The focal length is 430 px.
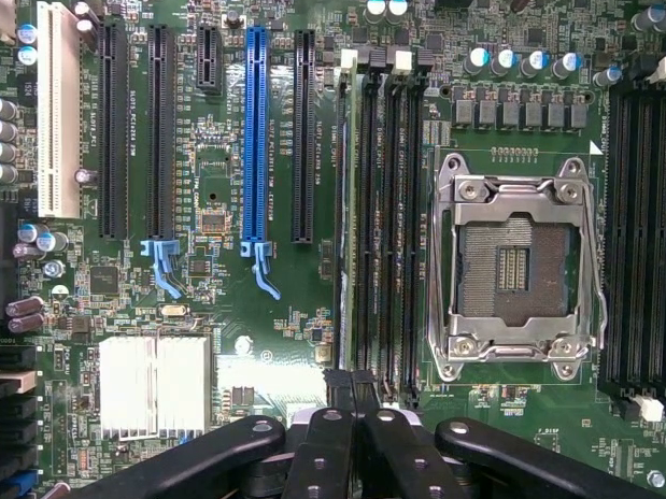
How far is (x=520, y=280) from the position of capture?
0.193 metres

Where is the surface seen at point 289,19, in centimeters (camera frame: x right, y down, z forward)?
(-1.9, -10.2, 18.8)

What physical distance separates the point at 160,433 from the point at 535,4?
25.7 centimetres

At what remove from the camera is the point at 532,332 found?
7.55 inches

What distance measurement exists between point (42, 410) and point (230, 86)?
0.550 feet

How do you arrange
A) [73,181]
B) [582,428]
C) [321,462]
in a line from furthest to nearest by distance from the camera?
[582,428], [73,181], [321,462]

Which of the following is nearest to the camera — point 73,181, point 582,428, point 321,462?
point 321,462

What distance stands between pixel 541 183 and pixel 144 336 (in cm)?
19.2

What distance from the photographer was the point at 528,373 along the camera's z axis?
0.647 feet

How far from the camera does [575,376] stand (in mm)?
198

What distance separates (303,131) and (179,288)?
0.089 meters

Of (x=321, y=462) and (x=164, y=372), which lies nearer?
(x=321, y=462)

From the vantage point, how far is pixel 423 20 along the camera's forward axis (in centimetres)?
19.0

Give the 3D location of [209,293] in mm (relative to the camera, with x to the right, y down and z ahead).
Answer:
(-55, 20, 189)

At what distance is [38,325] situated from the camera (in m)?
0.185

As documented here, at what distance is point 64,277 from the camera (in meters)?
0.186

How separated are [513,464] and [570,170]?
15.5 centimetres

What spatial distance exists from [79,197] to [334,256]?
0.375ft

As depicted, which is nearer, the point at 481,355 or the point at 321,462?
the point at 321,462

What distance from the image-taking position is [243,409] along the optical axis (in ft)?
0.630

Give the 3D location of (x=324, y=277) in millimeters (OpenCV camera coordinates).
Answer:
(-4, 13, 192)

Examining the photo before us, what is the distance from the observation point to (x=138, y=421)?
0.180m

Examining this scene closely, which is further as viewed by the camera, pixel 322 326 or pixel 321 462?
pixel 322 326
